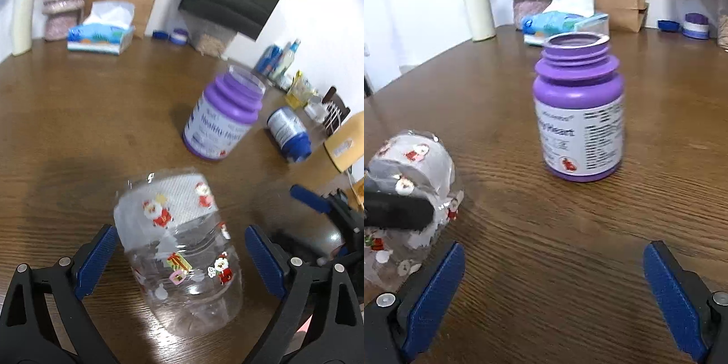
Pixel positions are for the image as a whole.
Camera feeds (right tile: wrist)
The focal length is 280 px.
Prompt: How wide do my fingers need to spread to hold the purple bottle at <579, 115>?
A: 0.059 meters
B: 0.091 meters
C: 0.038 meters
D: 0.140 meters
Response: A: 0.059 meters

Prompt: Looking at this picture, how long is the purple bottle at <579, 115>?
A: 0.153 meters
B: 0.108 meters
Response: B: 0.108 meters

